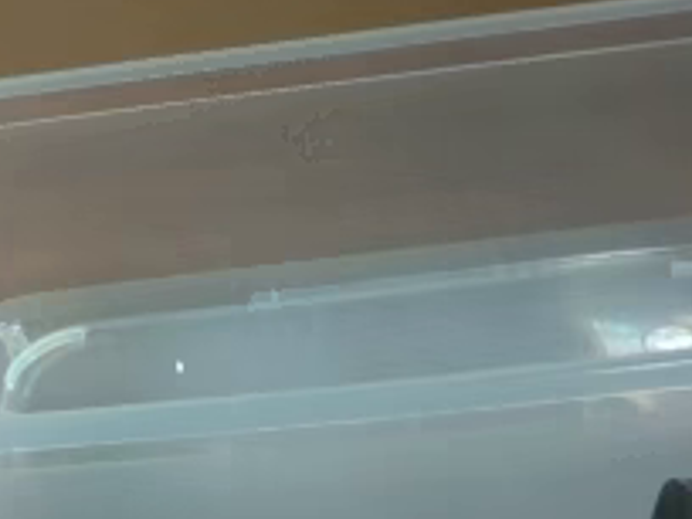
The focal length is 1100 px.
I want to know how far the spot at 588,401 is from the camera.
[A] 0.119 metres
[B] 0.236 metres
[B] 0.236 metres
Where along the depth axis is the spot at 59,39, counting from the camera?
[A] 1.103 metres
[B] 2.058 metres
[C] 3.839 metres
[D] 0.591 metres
[D] 0.591 metres
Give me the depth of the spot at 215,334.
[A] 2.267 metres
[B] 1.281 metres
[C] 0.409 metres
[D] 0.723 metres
[C] 0.409 metres
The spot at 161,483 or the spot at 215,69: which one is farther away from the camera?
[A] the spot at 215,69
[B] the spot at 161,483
[A] the spot at 215,69
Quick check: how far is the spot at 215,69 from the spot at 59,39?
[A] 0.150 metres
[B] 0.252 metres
[B] 0.252 metres
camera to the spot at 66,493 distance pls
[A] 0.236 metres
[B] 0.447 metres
[A] 0.236 metres
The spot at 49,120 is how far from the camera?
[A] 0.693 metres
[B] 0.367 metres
[B] 0.367 metres
